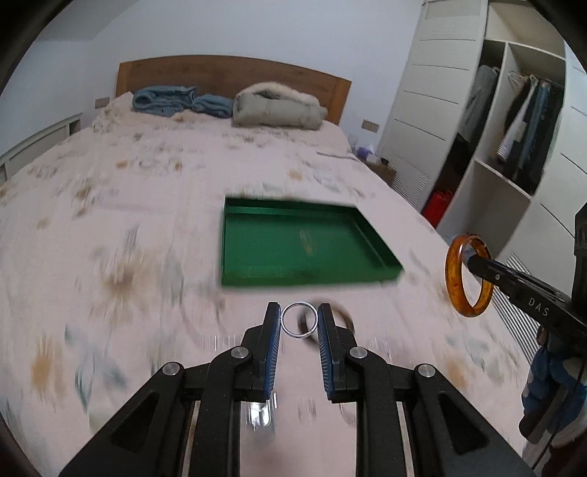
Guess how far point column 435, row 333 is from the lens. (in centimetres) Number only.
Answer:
30.5
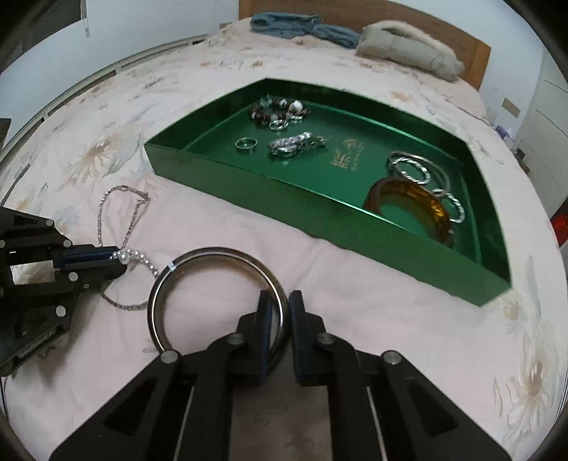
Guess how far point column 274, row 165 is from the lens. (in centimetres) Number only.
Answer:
17.4
